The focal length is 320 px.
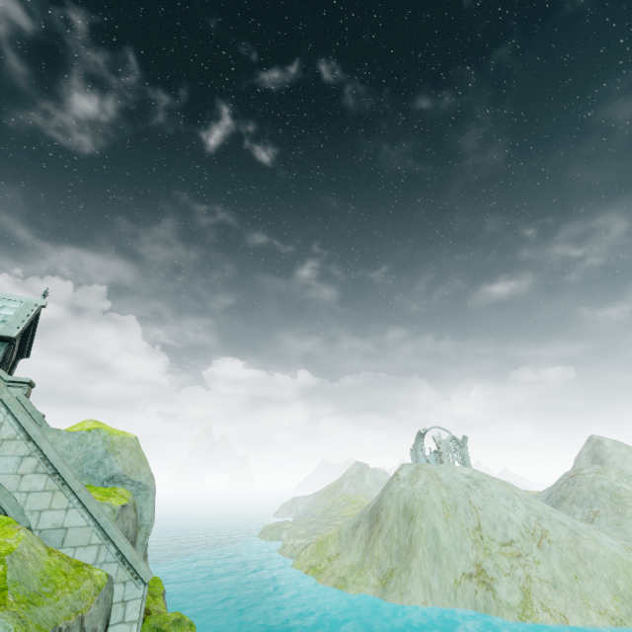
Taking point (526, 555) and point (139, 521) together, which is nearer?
point (139, 521)

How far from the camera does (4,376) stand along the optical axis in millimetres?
11602

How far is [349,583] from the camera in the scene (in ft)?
81.6

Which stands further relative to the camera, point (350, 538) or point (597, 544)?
point (350, 538)

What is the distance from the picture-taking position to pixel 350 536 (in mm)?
30188

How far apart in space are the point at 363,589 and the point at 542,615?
11.4 meters

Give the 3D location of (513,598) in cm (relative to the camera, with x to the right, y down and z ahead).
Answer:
(1221, 1753, 1958)

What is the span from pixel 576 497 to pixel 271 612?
28110mm

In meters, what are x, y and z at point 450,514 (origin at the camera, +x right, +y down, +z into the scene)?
(10.36, 15.30, 24.30)

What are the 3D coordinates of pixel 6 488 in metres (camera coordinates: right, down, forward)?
(-7.05, 3.92, 7.20)

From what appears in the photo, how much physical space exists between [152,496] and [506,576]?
903 inches

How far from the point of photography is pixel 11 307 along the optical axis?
18.0m

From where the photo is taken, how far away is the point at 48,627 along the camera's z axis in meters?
5.21

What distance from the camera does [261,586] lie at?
33.5 metres

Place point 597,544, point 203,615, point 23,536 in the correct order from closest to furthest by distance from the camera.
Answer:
1. point 23,536
2. point 597,544
3. point 203,615

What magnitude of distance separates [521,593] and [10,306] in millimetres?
35175

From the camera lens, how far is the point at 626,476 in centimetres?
2731

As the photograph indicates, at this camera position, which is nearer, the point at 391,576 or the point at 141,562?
the point at 141,562

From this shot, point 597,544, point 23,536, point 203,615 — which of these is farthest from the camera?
point 203,615

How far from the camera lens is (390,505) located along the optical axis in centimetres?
2719

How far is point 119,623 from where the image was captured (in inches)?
281

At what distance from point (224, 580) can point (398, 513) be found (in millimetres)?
24819

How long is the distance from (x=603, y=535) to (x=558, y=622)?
7.58m
